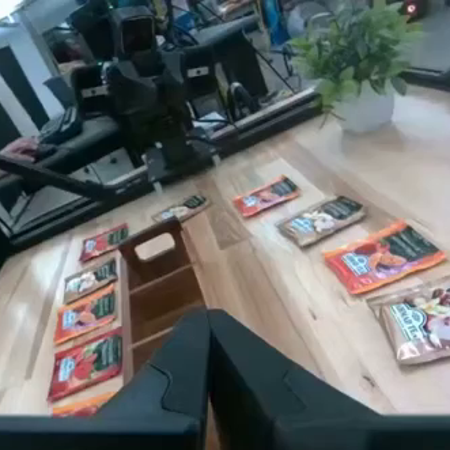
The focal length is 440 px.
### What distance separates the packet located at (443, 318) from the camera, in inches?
11.3 inches

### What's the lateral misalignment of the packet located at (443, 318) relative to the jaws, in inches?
Right by 6.8 inches

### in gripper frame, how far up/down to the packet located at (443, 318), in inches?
Down by 3.5 inches

